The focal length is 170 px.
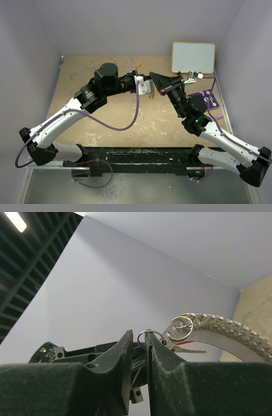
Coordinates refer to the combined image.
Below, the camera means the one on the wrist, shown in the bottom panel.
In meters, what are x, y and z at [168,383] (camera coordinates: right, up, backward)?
(0.008, -0.019, -0.047)

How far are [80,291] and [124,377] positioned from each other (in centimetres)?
78.4

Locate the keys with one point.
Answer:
(189, 349)

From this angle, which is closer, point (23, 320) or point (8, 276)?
point (23, 320)

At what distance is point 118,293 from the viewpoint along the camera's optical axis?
81.7 centimetres

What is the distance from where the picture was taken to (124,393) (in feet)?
0.276

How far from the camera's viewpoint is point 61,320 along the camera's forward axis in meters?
0.764

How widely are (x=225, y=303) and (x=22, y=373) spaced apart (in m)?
0.966

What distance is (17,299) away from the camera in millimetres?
2189

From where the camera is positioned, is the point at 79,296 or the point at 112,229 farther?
the point at 112,229

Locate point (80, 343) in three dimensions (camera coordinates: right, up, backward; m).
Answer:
(-0.263, -0.123, -0.752)

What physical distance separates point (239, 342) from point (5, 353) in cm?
87.0

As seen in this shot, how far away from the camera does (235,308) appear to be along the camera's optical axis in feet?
2.838

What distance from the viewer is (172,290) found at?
2.779 feet

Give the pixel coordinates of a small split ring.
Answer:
[155,331]

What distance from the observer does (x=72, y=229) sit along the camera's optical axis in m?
2.578

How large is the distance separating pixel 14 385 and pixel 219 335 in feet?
0.581

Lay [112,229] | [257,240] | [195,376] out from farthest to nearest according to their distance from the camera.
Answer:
[112,229] → [257,240] → [195,376]

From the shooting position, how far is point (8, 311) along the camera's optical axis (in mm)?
2145

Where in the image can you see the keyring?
[221,323]
